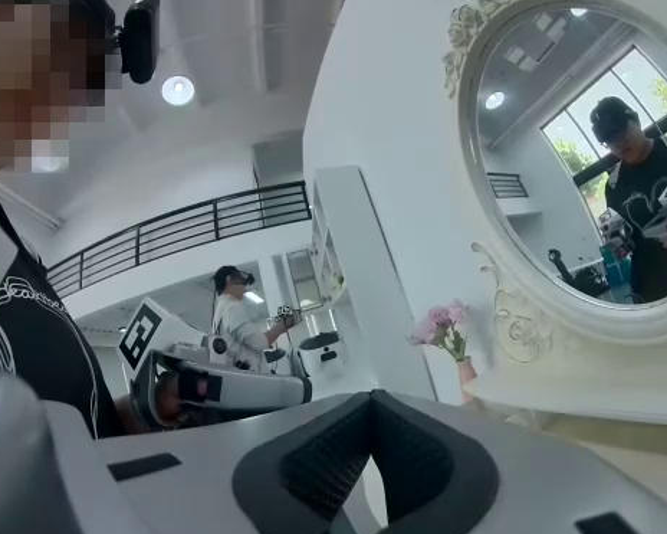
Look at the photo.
foreground pick, the spot at pixel (436, 136) vs the spot at pixel (483, 117): spot at pixel (483, 117)
the spot at pixel (549, 354) or the spot at pixel (521, 354) farther away: spot at pixel (521, 354)
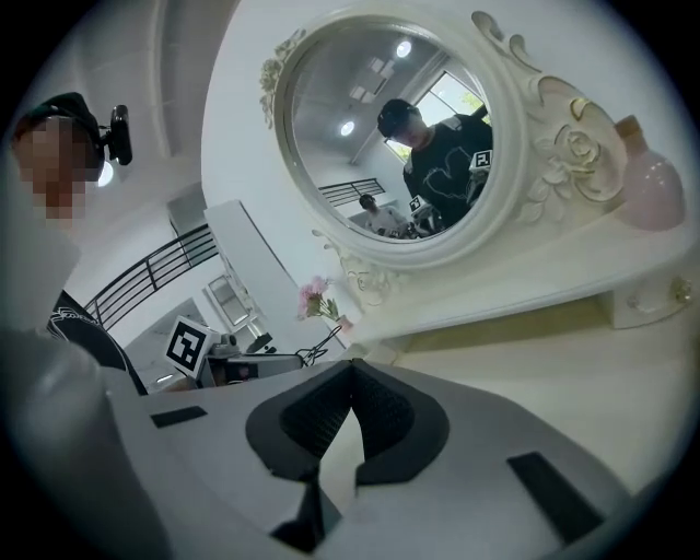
foreground pick, the spot at pixel (424, 295) vs the spot at pixel (230, 336): spot at pixel (230, 336)
the spot at pixel (233, 319) or the spot at pixel (308, 205) farther away: spot at pixel (233, 319)
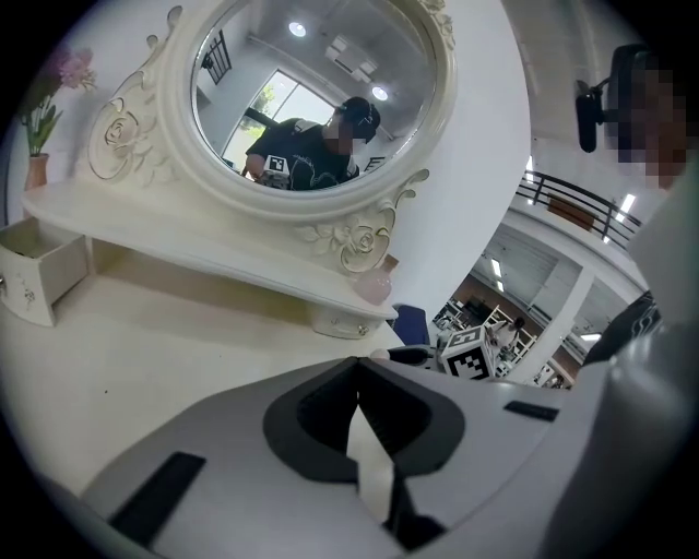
foreground pick, the spot at pixel (323, 262) vs the spot at pixel (440, 206): spot at pixel (323, 262)
the spot at pixel (435, 305) or the spot at pixel (268, 320) farther away: spot at pixel (435, 305)
